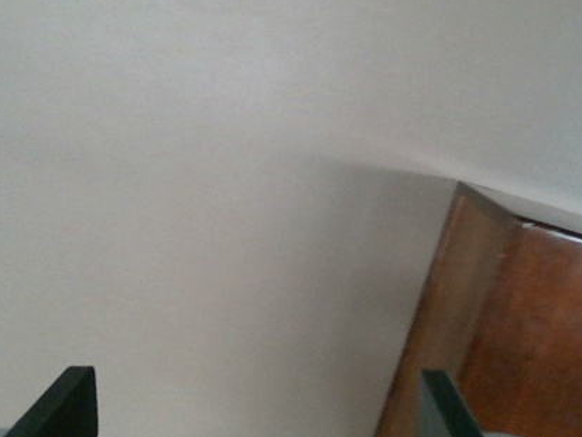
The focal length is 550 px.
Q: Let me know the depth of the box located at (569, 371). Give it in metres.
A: 0.336 m
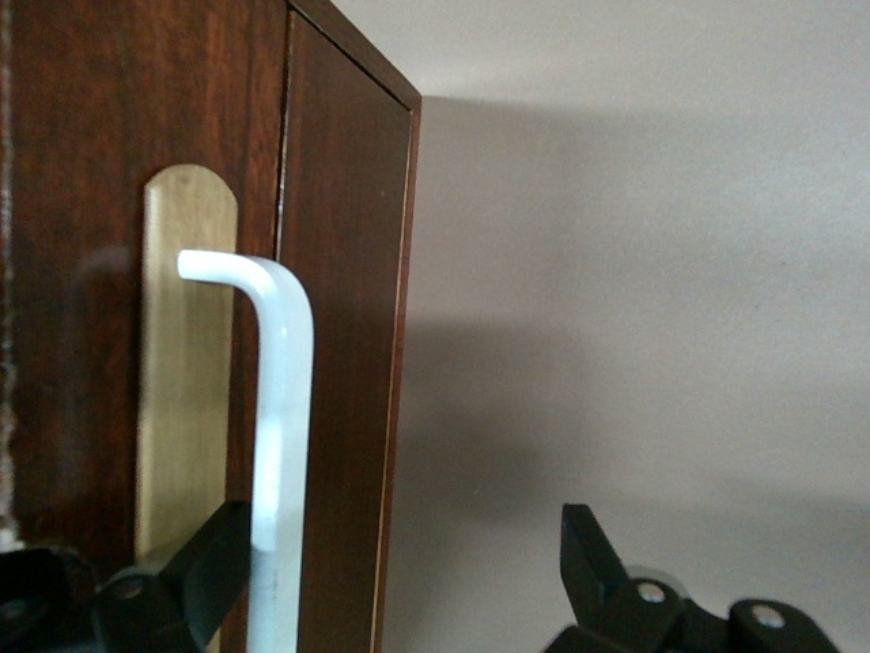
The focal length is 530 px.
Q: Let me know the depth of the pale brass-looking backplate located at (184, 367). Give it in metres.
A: 0.136 m
